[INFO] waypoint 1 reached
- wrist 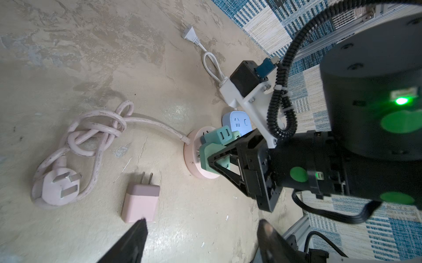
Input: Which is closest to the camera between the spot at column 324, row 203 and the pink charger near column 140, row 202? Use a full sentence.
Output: Of the spot at column 324, row 203 and the pink charger near column 140, row 202, nearest the camera position is the pink charger near column 140, row 202.
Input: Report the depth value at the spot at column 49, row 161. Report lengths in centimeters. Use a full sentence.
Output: The distance between the camera and the spot at column 49, row 161 comes out to 16.8 centimeters.
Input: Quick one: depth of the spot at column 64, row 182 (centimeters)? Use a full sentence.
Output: The camera sees the spot at column 64, row 182 at a depth of 16.9 centimeters.
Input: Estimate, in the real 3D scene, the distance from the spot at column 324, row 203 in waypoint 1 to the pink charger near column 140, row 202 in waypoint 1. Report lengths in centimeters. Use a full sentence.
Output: The actual distance between the spot at column 324, row 203 in waypoint 1 and the pink charger near column 140, row 202 in waypoint 1 is close to 78.9 centimeters.
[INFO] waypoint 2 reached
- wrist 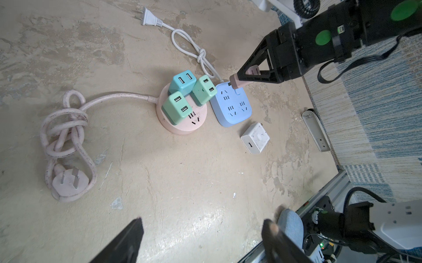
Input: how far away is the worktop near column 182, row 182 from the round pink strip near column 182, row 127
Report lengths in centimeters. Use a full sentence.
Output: In the real scene, the round pink strip near column 182, row 127 and the worktop near column 182, row 182 are separated by 9.8 centimeters, point to point.
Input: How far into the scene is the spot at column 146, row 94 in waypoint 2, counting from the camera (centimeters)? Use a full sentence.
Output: The range from the camera to the spot at column 146, row 94 in waypoint 2 is 29.1 centimeters.
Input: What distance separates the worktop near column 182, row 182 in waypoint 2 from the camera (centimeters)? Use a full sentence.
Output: The camera is separated from the worktop near column 182, row 182 in waypoint 2 by 28.0 centimeters.
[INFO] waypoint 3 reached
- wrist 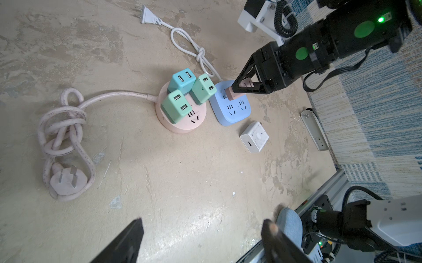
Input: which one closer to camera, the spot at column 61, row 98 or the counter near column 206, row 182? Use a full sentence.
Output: Looking at the spot at column 61, row 98 and the counter near column 206, row 182, the camera sits closer to the spot at column 61, row 98.
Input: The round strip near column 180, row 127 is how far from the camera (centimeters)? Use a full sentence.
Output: The estimated depth of the round strip near column 180, row 127 from the camera is 27.4 centimeters.
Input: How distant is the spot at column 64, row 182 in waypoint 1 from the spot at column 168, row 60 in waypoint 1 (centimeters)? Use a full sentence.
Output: The spot at column 168, row 60 in waypoint 1 and the spot at column 64, row 182 in waypoint 1 sit about 25.3 centimeters from each other.
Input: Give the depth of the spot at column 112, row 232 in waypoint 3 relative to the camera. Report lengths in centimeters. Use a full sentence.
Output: Along the camera's viewing axis, the spot at column 112, row 232 in waypoint 3 is 21.3 centimeters out.
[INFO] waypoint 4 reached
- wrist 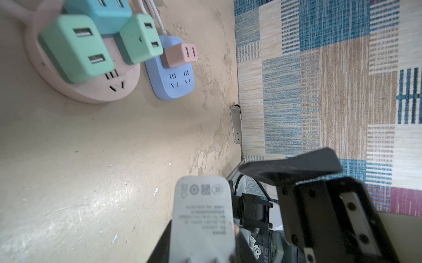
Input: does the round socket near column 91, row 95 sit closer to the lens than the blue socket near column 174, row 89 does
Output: yes
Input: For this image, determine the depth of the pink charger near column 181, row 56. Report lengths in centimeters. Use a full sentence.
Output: The distance from the camera to the pink charger near column 181, row 56 is 21.6 centimeters.
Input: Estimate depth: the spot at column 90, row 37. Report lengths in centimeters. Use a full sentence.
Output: In camera coordinates, the spot at column 90, row 37 has a depth of 11.5 centimeters.
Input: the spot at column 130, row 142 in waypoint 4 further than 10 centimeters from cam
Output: yes
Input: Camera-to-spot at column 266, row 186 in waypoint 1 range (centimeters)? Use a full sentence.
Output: The depth of the spot at column 266, row 186 in waypoint 1 is 15.1 centimeters.
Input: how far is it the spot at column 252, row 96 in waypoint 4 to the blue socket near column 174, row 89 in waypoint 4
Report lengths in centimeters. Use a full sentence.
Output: Going straight from the spot at column 252, row 96 in waypoint 4 to the blue socket near column 174, row 89 in waypoint 4 covers 52.9 centimeters.
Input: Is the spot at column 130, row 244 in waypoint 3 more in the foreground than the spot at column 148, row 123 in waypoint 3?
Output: yes
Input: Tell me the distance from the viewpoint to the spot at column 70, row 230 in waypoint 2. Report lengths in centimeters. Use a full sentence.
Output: Looking through the camera, the spot at column 70, row 230 in waypoint 2 is about 19.6 centimeters away.
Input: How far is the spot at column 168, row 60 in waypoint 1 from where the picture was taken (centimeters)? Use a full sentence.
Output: Seen from the camera, the spot at column 168, row 60 in waypoint 1 lies at a depth of 31.1 centimeters.
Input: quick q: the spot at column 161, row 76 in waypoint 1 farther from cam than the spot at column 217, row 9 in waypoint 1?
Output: no
